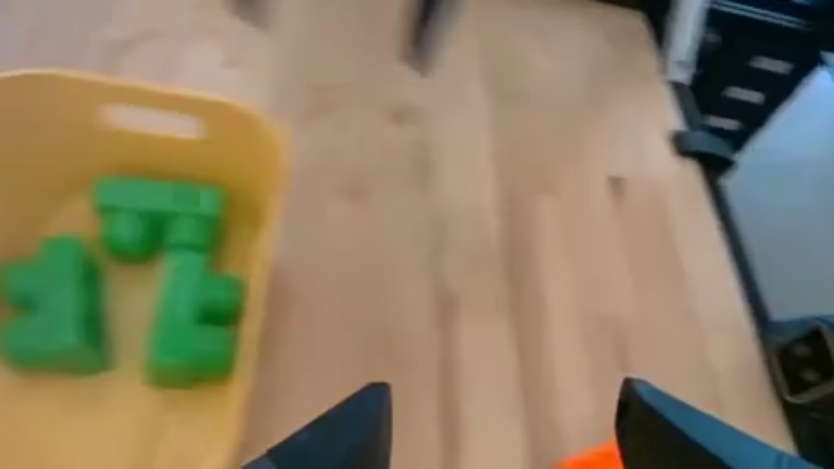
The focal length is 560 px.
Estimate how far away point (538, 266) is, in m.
0.388
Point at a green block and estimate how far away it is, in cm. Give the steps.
Position in the image: (52, 338)
Edge pixels: (52, 238), (52, 371)
Size in pixels = 371 - 238 = 133 px
Actual size: about 6.6 cm
Depth = focal length * actual size / size in pixels = 560 * 6.6 / 133 = 27.8 cm
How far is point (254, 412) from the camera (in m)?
0.294
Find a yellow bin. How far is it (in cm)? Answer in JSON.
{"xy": [24, 447], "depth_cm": 25.6}
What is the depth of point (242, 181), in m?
0.316
